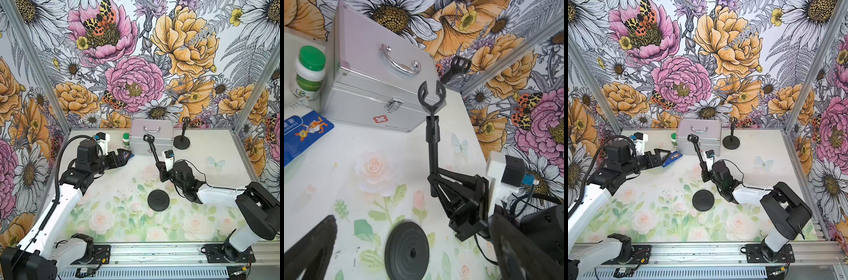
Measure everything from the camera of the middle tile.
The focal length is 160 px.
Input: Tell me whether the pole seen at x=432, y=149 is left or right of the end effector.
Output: Right.
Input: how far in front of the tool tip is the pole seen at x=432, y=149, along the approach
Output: Approx. 0.182 metres.
